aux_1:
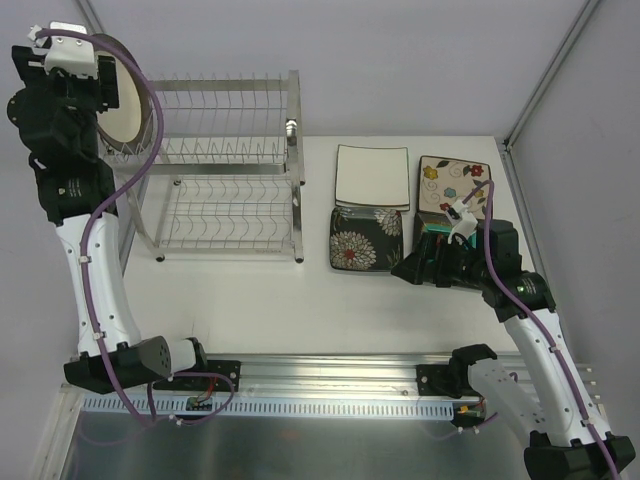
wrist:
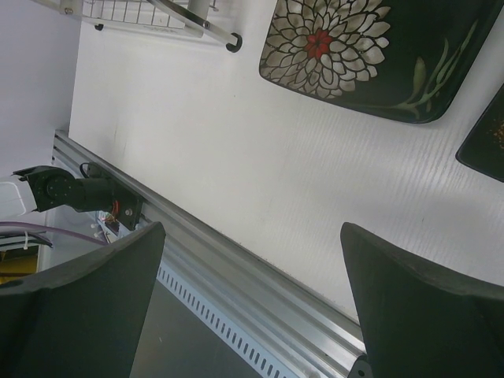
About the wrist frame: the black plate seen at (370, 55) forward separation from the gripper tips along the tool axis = 0.197 m
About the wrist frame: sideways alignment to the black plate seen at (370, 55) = 0.110 m to the right
